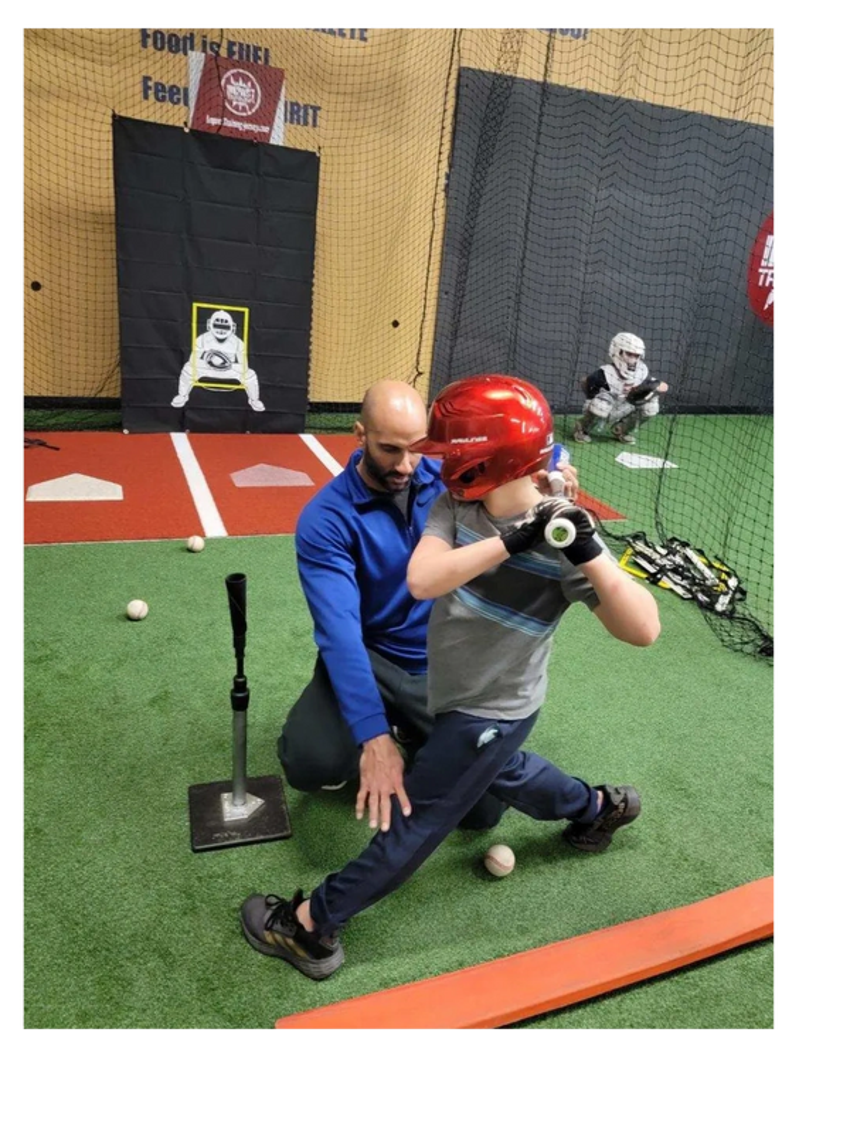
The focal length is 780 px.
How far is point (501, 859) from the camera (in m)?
2.428
